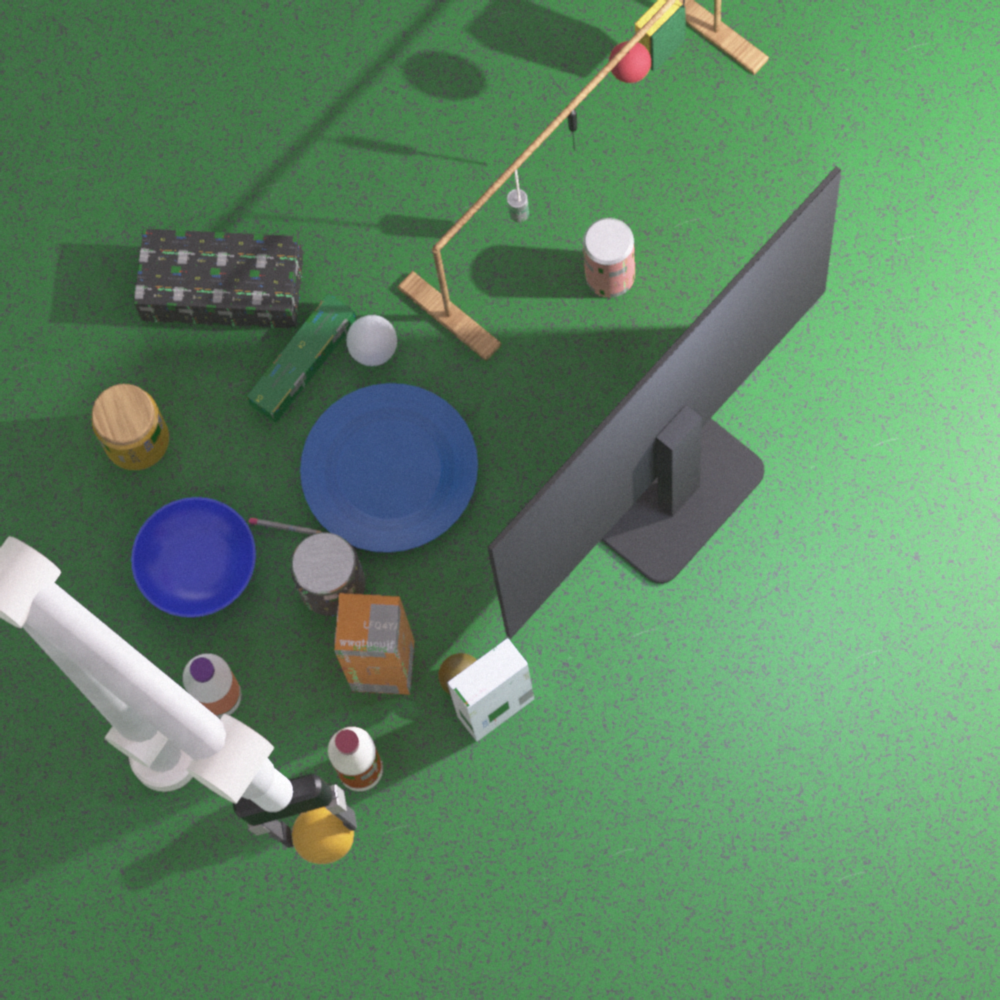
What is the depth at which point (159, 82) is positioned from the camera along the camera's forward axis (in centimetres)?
396.5

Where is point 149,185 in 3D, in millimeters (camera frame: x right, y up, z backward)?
(-481, 431, -3918)

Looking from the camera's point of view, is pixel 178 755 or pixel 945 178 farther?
pixel 945 178

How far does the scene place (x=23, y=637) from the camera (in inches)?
146.80

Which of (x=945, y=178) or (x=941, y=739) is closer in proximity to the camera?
(x=941, y=739)

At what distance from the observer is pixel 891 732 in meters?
3.623

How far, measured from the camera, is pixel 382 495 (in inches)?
147.87

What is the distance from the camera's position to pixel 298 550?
3.637 m

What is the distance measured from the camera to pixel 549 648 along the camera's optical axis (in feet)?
12.083

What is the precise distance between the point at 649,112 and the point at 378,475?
63.3 cm

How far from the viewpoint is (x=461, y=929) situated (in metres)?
3.578

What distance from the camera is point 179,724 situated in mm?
3019

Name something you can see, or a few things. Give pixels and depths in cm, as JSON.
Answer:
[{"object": "box", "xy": [374, 643], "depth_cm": 348.1}, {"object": "sponge", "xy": [663, 32], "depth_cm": 375.5}]

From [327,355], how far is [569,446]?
0.348m

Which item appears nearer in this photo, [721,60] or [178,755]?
[178,755]

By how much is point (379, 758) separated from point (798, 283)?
31.30 inches

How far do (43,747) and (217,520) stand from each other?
37.0 cm

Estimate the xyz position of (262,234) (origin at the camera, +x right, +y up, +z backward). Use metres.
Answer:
(-0.317, 0.355, -3.815)
